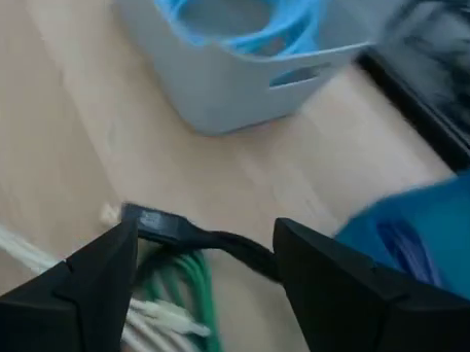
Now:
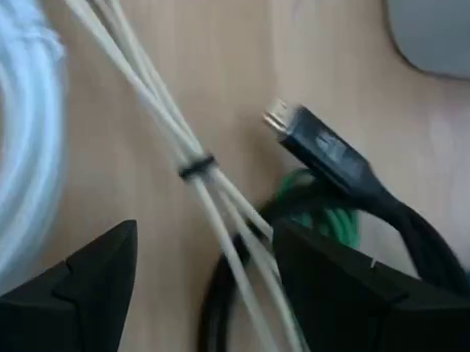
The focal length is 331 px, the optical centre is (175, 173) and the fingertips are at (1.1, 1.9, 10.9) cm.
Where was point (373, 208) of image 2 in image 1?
[201, 244]
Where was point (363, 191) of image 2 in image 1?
[184, 239]
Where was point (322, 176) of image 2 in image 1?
[157, 241]
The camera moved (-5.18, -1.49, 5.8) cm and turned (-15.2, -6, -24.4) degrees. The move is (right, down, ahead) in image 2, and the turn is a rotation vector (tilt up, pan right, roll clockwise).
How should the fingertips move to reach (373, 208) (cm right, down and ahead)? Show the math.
Match in image 1: (201, 244)
Lens distortion: small
Without the rotation = (201, 244) rotated by (15.2, 6, 24.4) degrees = (221, 169)
Disparity in x = 221 − 373 = -152 px
Pixels from centre = 221 − 175 = 46 px
Depth = (focal length × move right − pixels from centre × move ahead) ÷ disparity = (331 × (-5.18) − 46 × 5.8) ÷ (-152) = (-1714.58 − 266.8) ÷ (-152) = -1981.38 ÷ (-152) = 13.0 cm
Right of the camera = (x − centre x) × depth ÷ focal length = (373 − 175) × 13.0 ÷ 331 = 7.8 cm
Down from the camera = (y − centre y) × depth ÷ focal length = (208 − 173) × 13.0 ÷ 331 = 1.4 cm
From the fingertips = (right, down, depth) − fingertips = (7.8, 1.4, 13.0) − (1.1, 1.9, 10.9) = (6.7, -0.5, 2.1) cm
Would the fingertips close on that exact spot? no
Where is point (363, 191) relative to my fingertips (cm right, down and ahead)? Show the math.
Match in image 1: (184, 239)
Lens distortion: small
Without the rotation = (184, 239) rotated by (15.2, 6, 24.4) degrees = (208, 158)
Disparity in x = 208 − 363 = -155 px
Pixels from centre = 208 − 175 = 33 px
Depth = (focal length × move right − pixels from centre × move ahead) ÷ disparity = (331 × (-5.18) − 33 × 5.8) ÷ (-155) = (-1714.58 − 191.4) ÷ (-155) = -1905.98 ÷ (-155) = 12.3 cm
Right of the camera = (x − centre x) × depth ÷ focal length = (363 − 175) × 12.3 ÷ 331 = 7.0 cm
Down from the camera = (y − centre y) × depth ÷ focal length = (191 − 173) × 12.3 ÷ 331 = 0.7 cm
From the fingertips = (right, down, depth) − fingertips = (7.0, 0.7, 12.3) − (1.1, 1.9, 10.9) = (5.9, -1.2, 1.4) cm
Would the fingertips close on that exact spot? no
